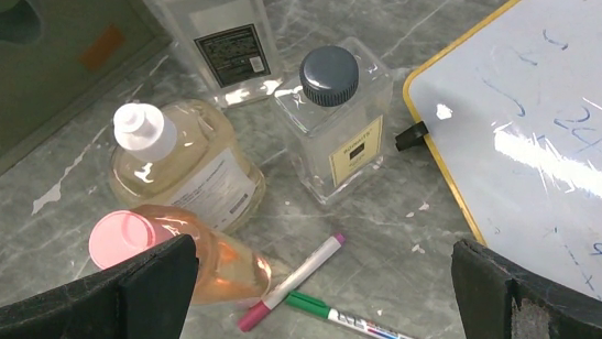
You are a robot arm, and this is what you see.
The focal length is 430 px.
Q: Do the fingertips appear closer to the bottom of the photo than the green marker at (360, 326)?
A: No.
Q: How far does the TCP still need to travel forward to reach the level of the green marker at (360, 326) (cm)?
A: Approximately 6.7 cm.
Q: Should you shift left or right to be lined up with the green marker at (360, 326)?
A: Right.
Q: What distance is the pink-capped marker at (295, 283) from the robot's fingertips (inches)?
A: Approximately 9.9 in.
